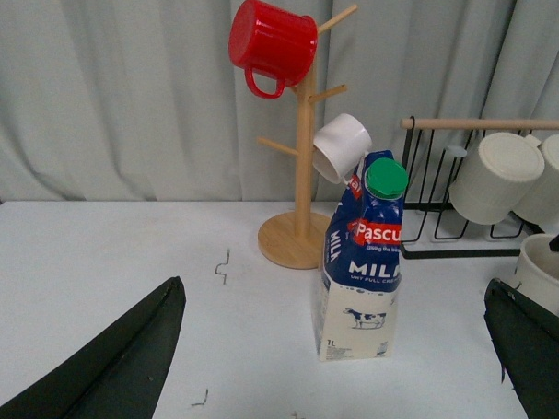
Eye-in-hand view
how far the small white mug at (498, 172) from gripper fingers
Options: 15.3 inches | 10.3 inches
15.3 inches

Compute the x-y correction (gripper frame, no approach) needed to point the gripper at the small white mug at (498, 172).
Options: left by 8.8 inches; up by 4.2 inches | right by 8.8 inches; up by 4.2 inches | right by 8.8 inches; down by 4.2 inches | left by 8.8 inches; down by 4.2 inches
right by 8.8 inches; down by 4.2 inches

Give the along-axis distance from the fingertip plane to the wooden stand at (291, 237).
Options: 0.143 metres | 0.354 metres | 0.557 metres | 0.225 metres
0.354 metres

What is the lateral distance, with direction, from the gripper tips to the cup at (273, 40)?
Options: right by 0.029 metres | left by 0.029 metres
left by 0.029 metres

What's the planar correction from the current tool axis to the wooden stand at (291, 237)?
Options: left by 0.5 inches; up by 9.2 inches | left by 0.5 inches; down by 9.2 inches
left by 0.5 inches; down by 9.2 inches

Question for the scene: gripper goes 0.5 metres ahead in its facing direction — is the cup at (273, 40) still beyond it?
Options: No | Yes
No

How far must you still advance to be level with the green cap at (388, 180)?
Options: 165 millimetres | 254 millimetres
165 millimetres

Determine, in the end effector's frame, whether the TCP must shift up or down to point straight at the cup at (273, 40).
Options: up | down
up

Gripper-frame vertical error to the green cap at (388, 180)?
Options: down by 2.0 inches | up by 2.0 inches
down by 2.0 inches

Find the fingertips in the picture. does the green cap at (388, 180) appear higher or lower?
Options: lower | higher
higher

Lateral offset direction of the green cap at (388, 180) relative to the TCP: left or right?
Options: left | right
right

